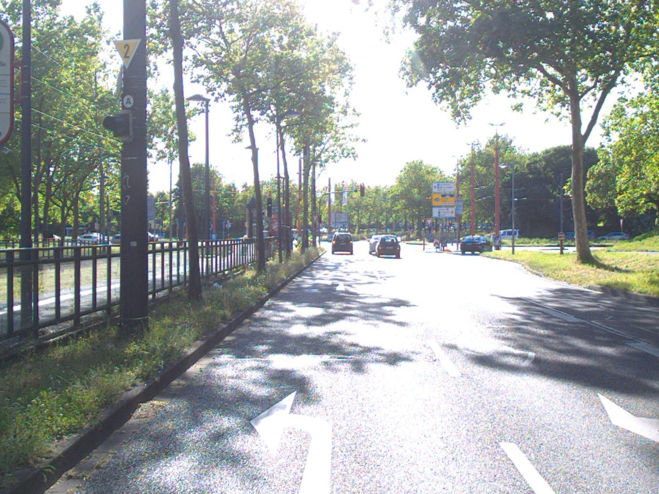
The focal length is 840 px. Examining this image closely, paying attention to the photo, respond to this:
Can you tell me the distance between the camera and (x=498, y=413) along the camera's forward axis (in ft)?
24.1

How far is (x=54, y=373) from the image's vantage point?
8.02 metres

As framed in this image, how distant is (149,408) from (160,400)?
0.54 m

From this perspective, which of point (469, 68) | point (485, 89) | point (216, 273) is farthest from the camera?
point (485, 89)

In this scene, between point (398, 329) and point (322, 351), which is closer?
point (322, 351)

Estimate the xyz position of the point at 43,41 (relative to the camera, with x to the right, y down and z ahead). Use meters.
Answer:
(-13.22, -9.06, 39.27)

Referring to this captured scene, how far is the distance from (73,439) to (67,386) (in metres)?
1.47

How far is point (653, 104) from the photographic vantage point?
120 ft

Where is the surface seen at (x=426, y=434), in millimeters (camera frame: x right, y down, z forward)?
(755, 1399, 6563)

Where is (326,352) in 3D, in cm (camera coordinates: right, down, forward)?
(-4, 132, 1108)

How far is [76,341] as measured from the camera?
917 cm

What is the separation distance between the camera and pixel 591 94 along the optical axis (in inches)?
1379

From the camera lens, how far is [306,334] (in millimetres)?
13184

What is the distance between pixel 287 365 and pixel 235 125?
28.0m

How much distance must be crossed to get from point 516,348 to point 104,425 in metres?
6.59

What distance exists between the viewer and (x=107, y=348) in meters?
9.84

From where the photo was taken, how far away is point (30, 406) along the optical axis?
6368 mm

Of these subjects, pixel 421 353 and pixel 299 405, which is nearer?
pixel 299 405

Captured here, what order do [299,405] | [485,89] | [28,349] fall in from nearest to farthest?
[299,405] < [28,349] < [485,89]

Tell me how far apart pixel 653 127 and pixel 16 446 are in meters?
35.7

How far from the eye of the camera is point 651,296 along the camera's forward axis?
65.6ft

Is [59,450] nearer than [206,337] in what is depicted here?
Yes

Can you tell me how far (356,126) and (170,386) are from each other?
151ft
